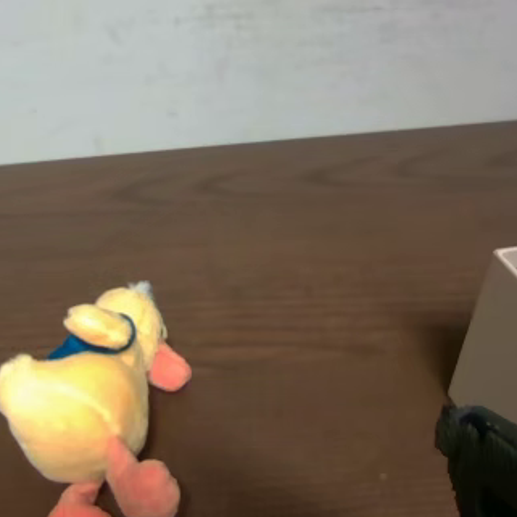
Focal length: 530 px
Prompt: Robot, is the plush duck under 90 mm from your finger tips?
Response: no

